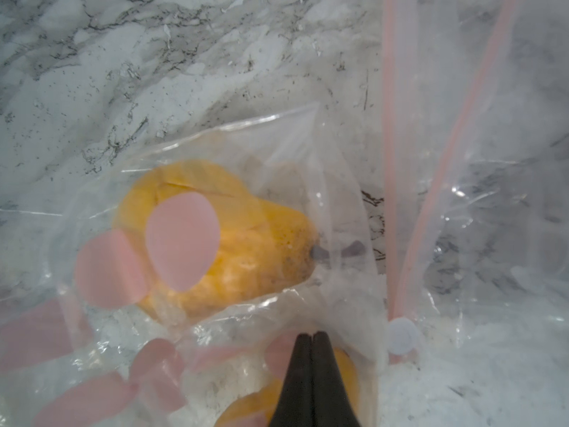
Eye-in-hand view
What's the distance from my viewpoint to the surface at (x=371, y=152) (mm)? About 127 mm from the camera.
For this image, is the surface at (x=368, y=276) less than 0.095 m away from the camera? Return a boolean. false
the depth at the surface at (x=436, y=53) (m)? The camera is 0.116 m from the surface at (x=436, y=53).
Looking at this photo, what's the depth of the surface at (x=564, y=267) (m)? That's 0.100 m.
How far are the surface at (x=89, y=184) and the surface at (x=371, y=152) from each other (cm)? Approximately 19.9 cm.
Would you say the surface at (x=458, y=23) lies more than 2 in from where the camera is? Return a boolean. true
